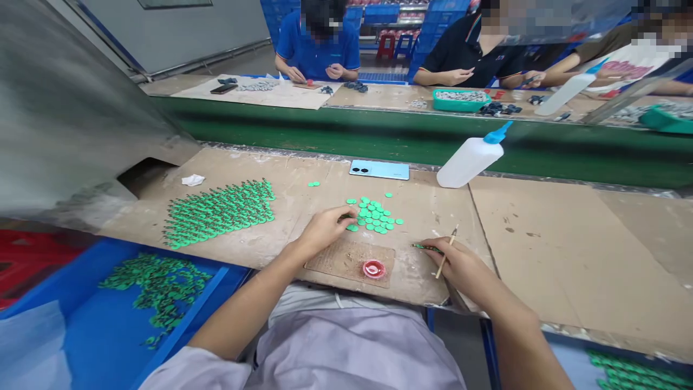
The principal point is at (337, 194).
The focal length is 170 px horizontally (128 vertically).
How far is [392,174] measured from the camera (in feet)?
1.52

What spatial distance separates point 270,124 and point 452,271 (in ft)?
2.56

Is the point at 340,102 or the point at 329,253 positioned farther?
the point at 340,102

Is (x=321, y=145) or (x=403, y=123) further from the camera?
(x=403, y=123)

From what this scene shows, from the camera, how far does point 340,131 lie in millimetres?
625

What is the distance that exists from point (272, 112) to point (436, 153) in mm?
676

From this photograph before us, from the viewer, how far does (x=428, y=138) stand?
0.60 meters

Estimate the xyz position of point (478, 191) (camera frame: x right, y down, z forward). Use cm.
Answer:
(35.8, -1.1, 43.6)

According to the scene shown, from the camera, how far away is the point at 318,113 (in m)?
0.71

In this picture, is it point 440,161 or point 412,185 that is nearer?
point 412,185

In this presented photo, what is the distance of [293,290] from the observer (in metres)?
0.46

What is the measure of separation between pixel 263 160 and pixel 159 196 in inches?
11.58

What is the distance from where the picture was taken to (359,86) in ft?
2.88

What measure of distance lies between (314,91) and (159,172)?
32.31 inches

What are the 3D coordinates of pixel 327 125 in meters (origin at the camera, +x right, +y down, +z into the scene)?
(-0.038, -0.349, 0.654)

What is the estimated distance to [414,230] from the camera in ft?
1.22

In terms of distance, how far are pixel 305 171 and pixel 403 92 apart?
2.643 ft

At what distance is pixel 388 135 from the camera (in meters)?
0.61

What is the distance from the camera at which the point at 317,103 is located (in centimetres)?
77.5

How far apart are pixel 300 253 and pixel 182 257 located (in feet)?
1.75

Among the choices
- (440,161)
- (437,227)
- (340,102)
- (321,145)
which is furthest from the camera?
(340,102)

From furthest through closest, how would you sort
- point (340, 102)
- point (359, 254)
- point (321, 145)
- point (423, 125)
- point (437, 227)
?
point (340, 102), point (423, 125), point (321, 145), point (437, 227), point (359, 254)

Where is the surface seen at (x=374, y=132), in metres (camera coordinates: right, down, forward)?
(0.135, -0.296, 0.619)
